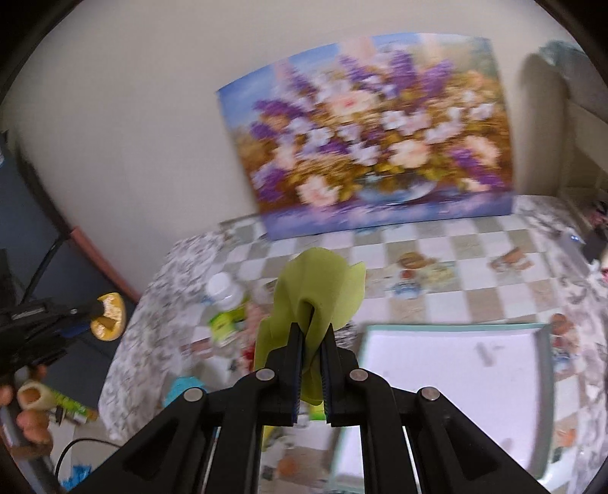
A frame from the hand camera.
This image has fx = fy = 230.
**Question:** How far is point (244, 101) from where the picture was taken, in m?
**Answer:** About 0.384 metres.

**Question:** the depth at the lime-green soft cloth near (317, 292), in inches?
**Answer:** About 4.2 inches.

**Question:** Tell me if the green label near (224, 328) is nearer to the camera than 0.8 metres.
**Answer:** Yes.

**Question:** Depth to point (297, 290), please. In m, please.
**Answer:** About 0.113 metres.

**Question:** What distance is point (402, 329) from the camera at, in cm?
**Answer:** About 29.8 centimetres.

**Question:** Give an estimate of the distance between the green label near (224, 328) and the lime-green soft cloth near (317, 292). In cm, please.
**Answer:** About 35.8 centimetres.

